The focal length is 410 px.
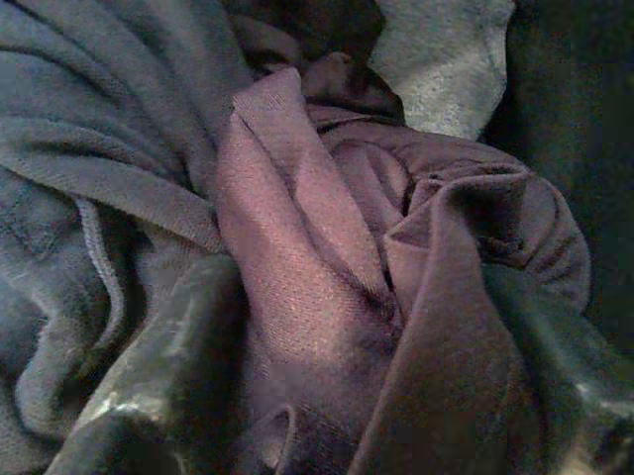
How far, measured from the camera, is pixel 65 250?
88 mm

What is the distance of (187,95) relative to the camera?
0.369 ft

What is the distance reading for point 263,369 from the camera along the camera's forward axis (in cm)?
8.1

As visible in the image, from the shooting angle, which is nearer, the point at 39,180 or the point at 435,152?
the point at 39,180

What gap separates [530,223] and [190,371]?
0.303 ft

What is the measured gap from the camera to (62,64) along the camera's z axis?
0.298 feet

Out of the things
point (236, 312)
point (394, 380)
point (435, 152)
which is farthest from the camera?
point (435, 152)

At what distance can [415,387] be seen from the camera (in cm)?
6.3

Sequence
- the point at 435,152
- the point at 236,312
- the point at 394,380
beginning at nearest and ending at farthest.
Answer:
the point at 394,380, the point at 236,312, the point at 435,152

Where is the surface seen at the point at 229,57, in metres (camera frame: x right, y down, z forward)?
(-0.028, -0.054, 0.122)

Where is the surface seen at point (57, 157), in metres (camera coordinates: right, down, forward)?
(-0.053, -0.016, 0.082)

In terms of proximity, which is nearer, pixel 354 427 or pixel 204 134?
pixel 354 427

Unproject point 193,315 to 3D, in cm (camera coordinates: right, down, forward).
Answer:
(-2.3, 1.4, 7.4)

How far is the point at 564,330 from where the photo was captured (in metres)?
0.07

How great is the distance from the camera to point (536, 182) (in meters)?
0.11

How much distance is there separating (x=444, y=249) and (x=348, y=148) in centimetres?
5.7

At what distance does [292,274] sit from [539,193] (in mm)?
75

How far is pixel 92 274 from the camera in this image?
3.53 inches

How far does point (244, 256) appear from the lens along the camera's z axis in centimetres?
9.2

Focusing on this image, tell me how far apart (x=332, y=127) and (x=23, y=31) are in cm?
8.5

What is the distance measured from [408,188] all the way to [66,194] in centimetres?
8.0

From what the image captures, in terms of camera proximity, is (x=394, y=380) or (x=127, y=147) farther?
(x=127, y=147)

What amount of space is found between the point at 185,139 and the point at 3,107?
0.04 metres
